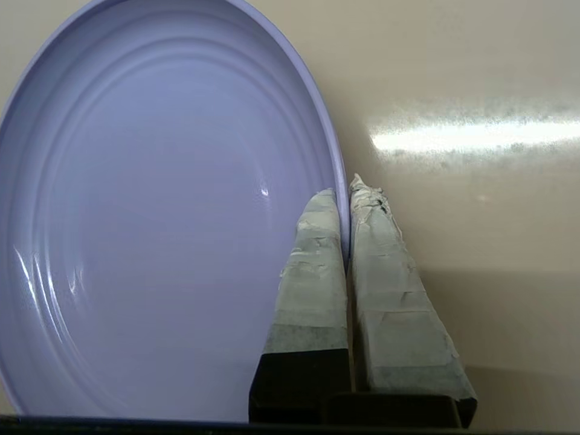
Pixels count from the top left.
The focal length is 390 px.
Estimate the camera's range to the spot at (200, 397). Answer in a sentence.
The estimated depth of the spot at (200, 397) from the camera is 0.163 meters.
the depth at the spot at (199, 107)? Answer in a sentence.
The range from the camera to the spot at (199, 107) is 0.166 meters.
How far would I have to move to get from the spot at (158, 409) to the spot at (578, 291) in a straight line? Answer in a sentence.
The Euclidean distance from the spot at (158, 409) to the spot at (578, 291) measures 0.174 meters.
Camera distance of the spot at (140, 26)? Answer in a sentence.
From where the picture was taken, the spot at (140, 26) is about 0.166 meters away.
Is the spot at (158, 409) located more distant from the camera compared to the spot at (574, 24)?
yes
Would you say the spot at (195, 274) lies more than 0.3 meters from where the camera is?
no
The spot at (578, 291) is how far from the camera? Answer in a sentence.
The image puts the spot at (578, 291) at a depth of 0.136 meters.
